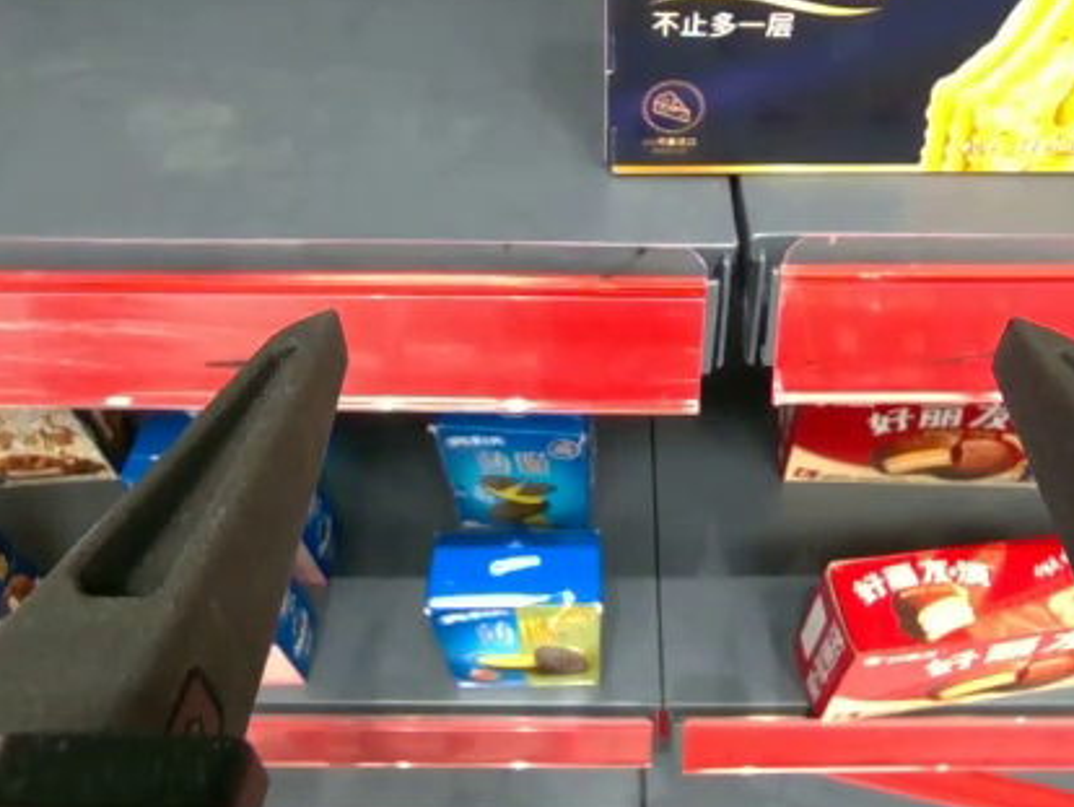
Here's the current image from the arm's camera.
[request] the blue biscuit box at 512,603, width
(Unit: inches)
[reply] 3.8 in.
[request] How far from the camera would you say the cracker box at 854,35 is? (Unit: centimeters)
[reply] 21.9 cm.
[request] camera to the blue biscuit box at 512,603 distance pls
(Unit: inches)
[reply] 18.5 in.
